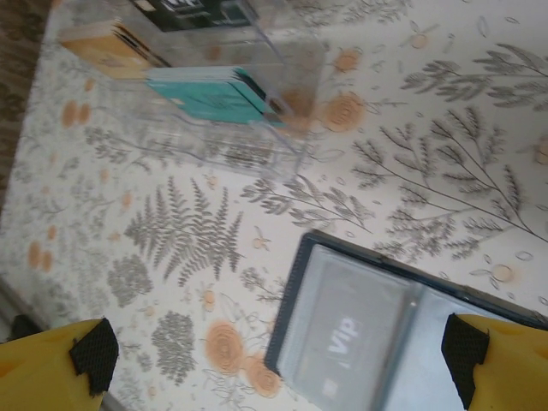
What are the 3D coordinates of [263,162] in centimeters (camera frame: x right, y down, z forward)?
(-1.1, -3.4, 26.7)

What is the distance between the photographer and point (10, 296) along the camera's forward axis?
0.49 meters

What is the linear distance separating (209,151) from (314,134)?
0.10 m

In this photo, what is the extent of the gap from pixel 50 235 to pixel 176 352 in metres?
0.28

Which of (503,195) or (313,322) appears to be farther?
(313,322)

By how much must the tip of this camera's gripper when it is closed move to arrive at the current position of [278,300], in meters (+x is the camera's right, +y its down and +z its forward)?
(0.000, 0.035, 0.153)

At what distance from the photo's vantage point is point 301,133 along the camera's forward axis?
250mm

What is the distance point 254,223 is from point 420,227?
123 mm

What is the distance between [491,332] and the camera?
0.08 metres

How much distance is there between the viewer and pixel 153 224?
1.090 feet

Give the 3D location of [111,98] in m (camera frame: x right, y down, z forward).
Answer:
(-0.199, -0.129, 0.400)

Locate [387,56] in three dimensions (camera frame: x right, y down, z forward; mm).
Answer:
(74, -100, 222)

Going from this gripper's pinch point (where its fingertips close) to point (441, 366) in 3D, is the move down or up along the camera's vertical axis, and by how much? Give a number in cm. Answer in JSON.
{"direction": "down", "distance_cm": 5.2}

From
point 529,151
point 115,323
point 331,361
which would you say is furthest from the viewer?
point 115,323

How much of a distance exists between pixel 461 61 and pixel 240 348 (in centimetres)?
25.0

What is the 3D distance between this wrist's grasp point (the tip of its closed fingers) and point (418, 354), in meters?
0.13

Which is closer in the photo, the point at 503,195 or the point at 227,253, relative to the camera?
the point at 503,195

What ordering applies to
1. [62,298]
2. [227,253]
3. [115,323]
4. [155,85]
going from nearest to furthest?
1. [155,85]
2. [227,253]
3. [115,323]
4. [62,298]

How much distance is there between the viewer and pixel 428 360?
0.600 ft

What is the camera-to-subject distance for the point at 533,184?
17.3cm

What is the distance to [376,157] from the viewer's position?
219 mm

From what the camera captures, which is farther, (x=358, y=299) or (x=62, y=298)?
(x=62, y=298)

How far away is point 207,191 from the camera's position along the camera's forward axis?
0.974ft

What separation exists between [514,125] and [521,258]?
7.1 centimetres

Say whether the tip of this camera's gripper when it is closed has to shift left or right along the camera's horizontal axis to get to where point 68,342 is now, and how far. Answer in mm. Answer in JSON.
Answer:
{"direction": "left", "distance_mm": 49}

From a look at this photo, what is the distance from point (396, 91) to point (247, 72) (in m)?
0.10

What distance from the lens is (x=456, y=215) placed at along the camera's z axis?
190 mm
